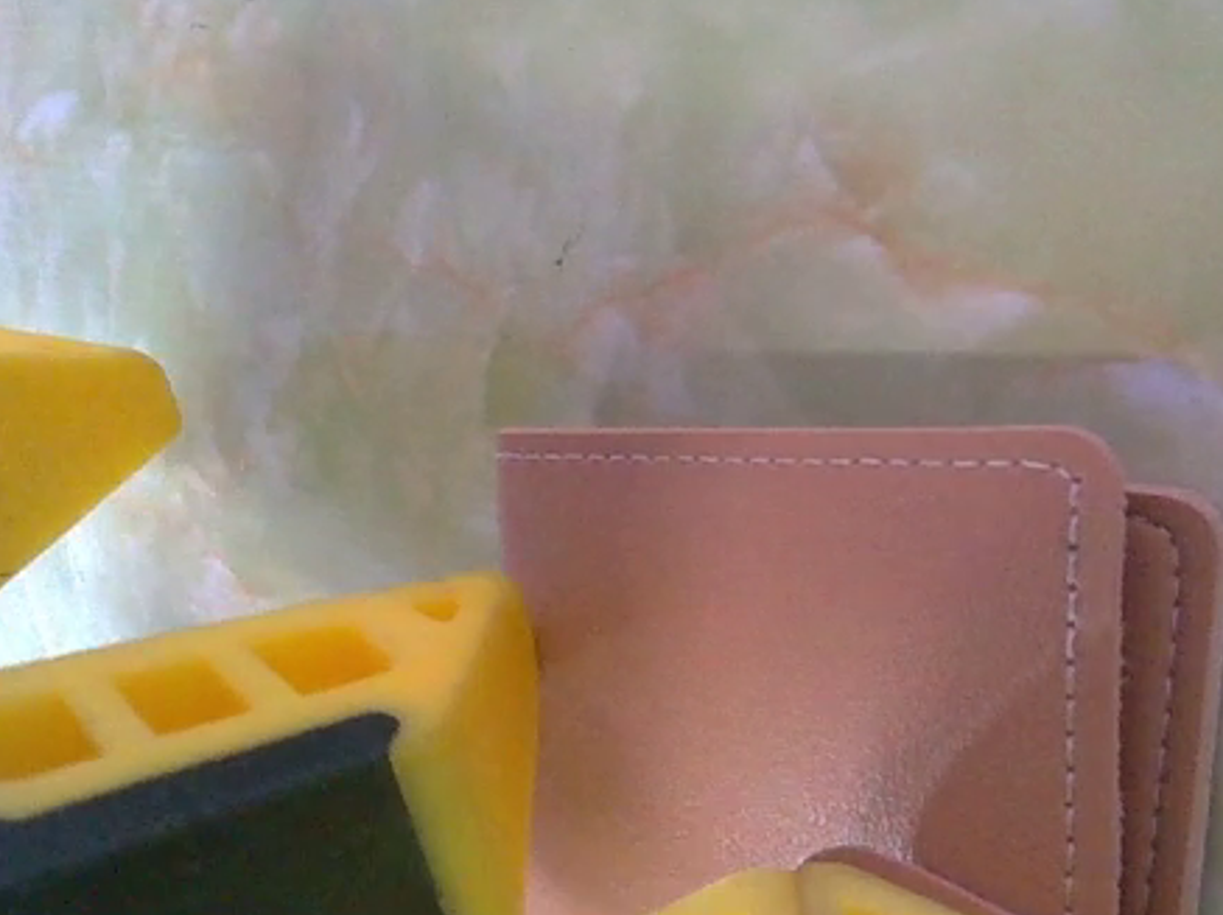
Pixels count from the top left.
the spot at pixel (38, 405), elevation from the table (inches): 1.5
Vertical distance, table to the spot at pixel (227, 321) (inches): 0.0
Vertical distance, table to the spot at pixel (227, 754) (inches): 2.2
